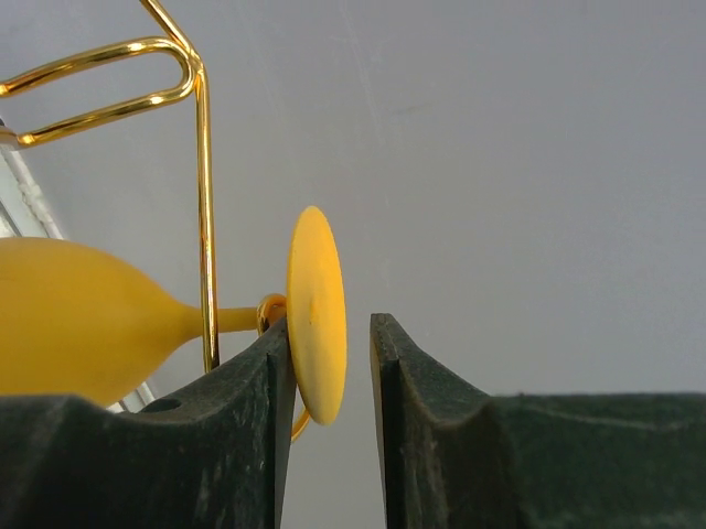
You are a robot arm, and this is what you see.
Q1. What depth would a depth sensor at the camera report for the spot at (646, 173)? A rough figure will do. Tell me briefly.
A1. Depth: 24 cm.

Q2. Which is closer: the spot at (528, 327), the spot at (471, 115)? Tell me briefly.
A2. The spot at (471, 115), by the look of it.

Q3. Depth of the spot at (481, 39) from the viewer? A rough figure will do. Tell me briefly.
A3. Approximately 24 cm.

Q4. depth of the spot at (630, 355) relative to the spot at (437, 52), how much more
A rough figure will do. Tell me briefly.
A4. I'd say 4 cm.

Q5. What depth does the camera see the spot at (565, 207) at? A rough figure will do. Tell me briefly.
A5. 26 cm, roughly.

